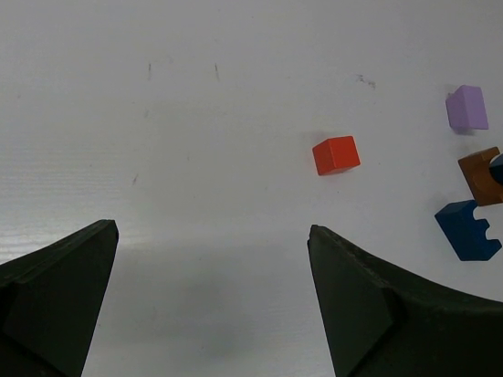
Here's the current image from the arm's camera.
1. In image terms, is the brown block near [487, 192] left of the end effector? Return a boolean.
false
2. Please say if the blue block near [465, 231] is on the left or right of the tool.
right
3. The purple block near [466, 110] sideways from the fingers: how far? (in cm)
right by 28.0cm
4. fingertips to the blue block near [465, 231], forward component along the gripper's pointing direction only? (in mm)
roughly 122mm
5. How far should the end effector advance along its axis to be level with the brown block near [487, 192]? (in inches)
roughly 6.9in
